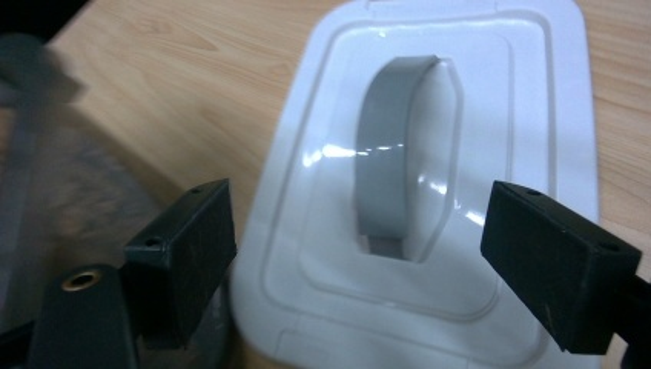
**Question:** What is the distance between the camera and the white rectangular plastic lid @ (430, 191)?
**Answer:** 18.2 centimetres

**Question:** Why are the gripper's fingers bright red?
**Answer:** They're black, not red.

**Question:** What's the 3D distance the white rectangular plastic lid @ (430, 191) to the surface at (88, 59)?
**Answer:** 36.7 centimetres

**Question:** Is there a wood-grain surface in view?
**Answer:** Yes, a light wood-grain surface is visible.

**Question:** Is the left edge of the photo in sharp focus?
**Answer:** No, it's blurry.

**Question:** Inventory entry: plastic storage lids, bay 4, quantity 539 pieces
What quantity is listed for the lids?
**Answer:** The listed quantity is 539 pieces.

